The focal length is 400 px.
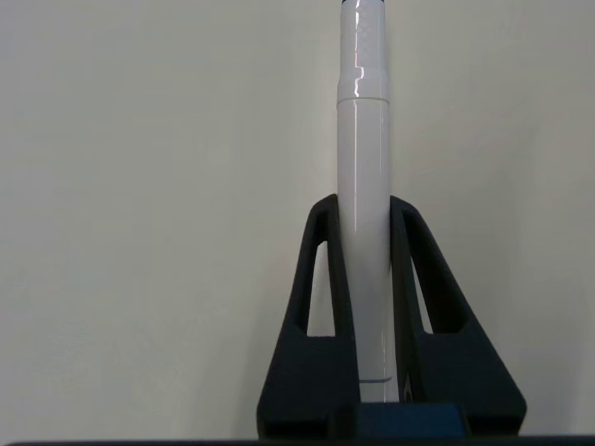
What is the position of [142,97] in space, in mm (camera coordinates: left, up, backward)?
(60, 49, -162)

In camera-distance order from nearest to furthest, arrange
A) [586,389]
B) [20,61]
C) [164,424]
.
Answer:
[586,389], [164,424], [20,61]

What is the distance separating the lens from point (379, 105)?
12.8 cm

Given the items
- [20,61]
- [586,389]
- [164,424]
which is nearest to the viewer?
[586,389]

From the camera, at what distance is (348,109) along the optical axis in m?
0.13

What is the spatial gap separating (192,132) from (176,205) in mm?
28

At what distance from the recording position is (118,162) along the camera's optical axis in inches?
6.37

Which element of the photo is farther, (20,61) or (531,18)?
(20,61)

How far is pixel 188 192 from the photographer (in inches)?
6.13

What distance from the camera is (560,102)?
13.3 centimetres

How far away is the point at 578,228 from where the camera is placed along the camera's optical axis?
0.423 feet

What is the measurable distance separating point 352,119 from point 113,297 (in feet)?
0.36

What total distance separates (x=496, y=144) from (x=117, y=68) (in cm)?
14.8

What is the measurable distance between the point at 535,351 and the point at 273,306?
9.3 cm

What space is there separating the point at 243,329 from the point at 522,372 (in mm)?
99

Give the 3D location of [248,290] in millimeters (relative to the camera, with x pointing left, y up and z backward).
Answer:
(18, -25, -148)

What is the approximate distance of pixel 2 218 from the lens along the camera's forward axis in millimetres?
169

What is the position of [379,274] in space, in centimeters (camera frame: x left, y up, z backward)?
(-2.5, -1.6, -12.1)

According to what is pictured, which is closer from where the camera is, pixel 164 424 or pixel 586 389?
pixel 586 389

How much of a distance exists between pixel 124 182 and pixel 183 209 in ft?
0.09

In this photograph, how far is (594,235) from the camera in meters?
0.13

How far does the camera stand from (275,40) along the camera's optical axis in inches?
6.08
